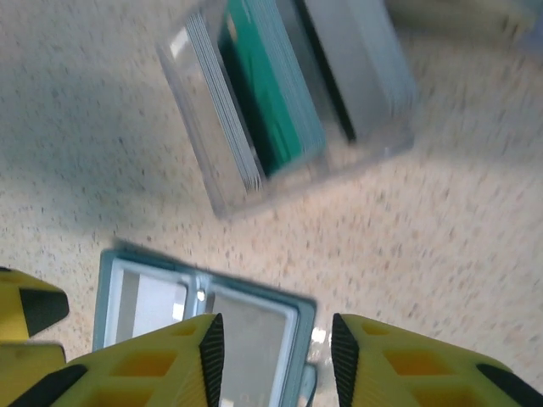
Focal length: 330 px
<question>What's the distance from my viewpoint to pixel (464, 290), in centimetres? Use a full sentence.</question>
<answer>From where the picture was taken, pixel (464, 290) is about 18.3 centimetres away.</answer>
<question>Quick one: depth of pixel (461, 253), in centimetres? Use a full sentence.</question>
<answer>Relative to the camera, pixel (461, 253) sits at a depth of 18.2 centimetres.</answer>
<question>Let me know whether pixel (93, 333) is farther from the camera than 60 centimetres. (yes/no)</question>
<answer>No</answer>
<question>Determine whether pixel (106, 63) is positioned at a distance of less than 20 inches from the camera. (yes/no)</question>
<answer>Yes</answer>
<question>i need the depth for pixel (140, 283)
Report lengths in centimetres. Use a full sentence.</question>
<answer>From where the picture was taken, pixel (140, 283) is about 22.9 centimetres away.</answer>
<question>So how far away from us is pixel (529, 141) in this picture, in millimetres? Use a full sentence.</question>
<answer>Pixel (529, 141) has a depth from the camera of 169 millimetres.</answer>
